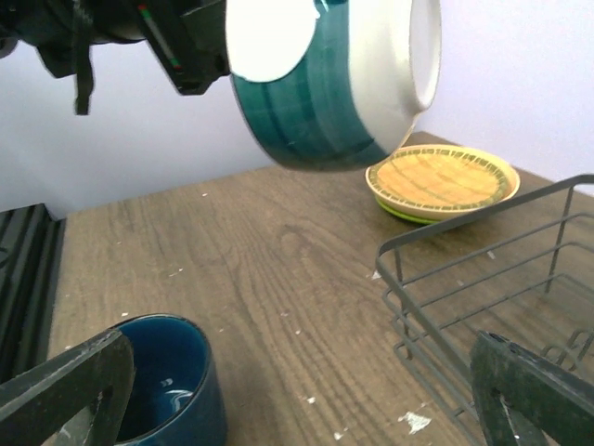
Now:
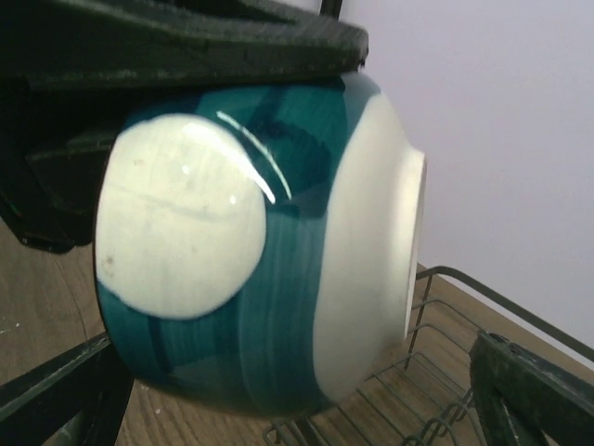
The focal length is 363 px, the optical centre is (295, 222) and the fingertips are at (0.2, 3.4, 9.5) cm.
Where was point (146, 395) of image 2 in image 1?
[285, 320]
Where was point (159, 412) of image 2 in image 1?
[298, 333]
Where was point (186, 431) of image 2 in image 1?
[323, 348]
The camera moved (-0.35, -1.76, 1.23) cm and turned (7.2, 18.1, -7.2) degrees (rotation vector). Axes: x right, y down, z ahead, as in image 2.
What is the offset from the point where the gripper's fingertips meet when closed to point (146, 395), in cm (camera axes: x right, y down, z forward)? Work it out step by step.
Match in image 1: (285, 320)
Lens distortion: small, but the point shifts too little to triangulate reliably
Estimated depth ≈ 30.3 cm
Right of the camera ≈ -12.6 cm
Down from the camera ≈ 14.5 cm
From the fingertips = (right, down, depth) - fingertips = (-12.6, 14.5, 30.3) - (0.2, 3.4, 9.5) = (-12.8, 11.1, 20.8) cm
Would the fingertips close on that exact spot? no
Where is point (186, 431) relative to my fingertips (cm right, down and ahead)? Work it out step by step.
Match in image 1: (323, 348)
Lens distortion: small, but the point shifts too little to triangulate reliably
Estimated depth ≈ 28.2 cm
Right of the camera ≈ -8.6 cm
Down from the camera ≈ 16.4 cm
From the fingertips = (right, down, depth) - fingertips = (-8.6, 16.4, 28.2) - (0.2, 3.4, 9.5) = (-8.8, 13.0, 18.7) cm
Would the fingertips close on that exact spot? no
